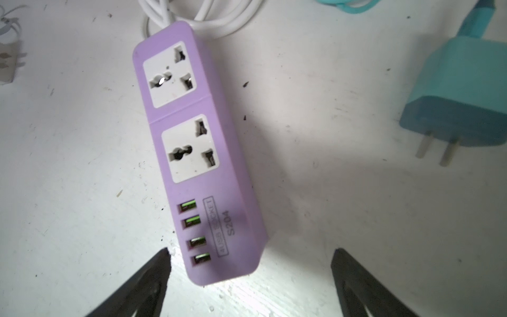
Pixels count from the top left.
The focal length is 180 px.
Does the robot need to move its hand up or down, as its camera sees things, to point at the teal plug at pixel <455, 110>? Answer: I'd say up.
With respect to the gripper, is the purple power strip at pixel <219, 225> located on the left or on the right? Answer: Pretty sure it's left.
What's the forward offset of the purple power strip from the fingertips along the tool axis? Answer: Approximately 0.6 in.
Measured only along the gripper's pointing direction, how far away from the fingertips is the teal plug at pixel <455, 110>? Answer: 1.3 in forward.
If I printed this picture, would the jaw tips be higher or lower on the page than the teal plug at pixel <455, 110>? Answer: The jaw tips are lower in the picture.
